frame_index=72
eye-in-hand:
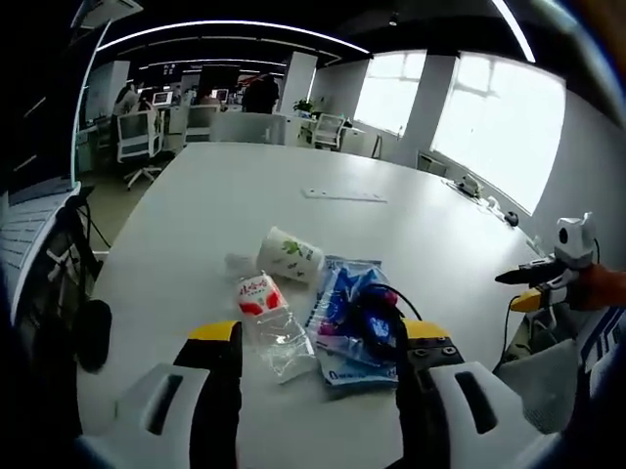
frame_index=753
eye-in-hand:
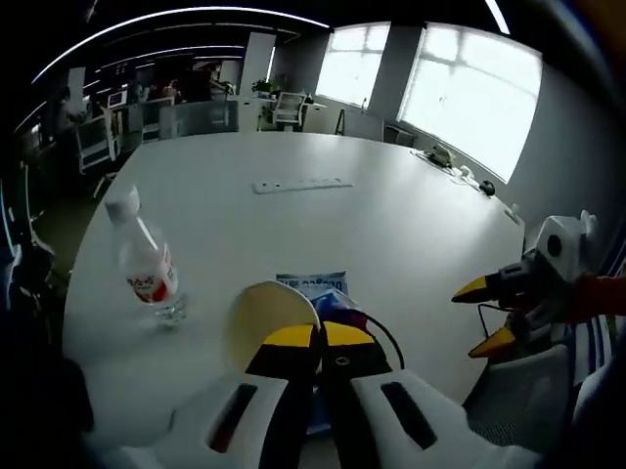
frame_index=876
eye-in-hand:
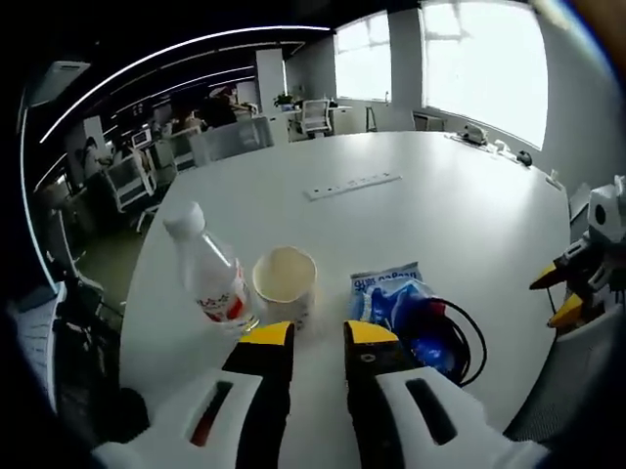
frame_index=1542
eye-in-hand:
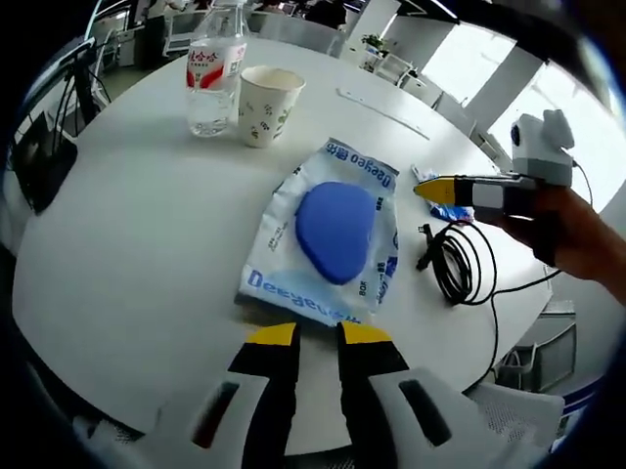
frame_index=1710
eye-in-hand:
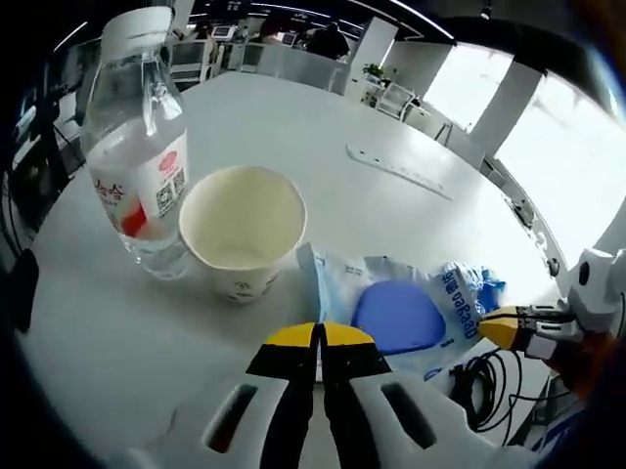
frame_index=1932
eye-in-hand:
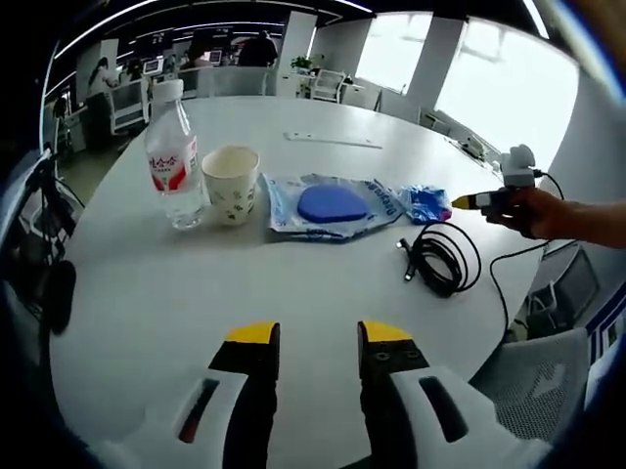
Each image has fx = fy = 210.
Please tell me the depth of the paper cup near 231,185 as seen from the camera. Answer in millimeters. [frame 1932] 191 millimetres
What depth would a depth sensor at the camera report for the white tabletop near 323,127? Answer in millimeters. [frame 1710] 410 millimetres
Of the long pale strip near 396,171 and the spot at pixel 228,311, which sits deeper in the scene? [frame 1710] The long pale strip near 396,171
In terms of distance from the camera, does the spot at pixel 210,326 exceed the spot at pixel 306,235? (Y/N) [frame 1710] N
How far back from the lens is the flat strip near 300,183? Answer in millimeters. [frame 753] 537 millimetres
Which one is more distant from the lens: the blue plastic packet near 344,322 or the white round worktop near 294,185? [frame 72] The white round worktop
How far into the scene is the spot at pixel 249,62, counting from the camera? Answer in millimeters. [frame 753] 3595 millimetres
